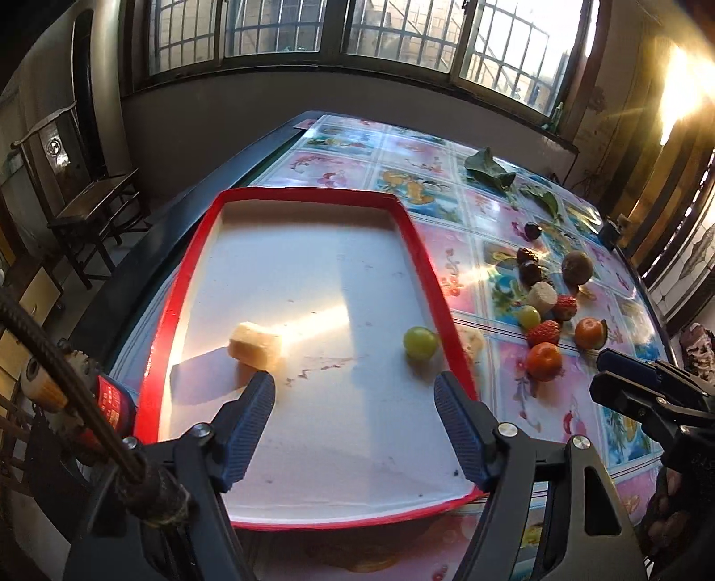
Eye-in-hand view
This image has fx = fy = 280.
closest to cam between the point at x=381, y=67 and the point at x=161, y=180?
the point at x=381, y=67
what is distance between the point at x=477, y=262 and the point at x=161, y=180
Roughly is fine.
190 cm
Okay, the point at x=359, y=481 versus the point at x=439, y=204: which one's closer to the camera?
the point at x=359, y=481
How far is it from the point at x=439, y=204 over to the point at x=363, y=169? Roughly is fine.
13 cm
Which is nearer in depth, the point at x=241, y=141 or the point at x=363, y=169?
the point at x=363, y=169
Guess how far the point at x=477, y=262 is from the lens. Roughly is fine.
28 cm
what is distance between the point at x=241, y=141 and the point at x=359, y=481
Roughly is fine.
153 cm
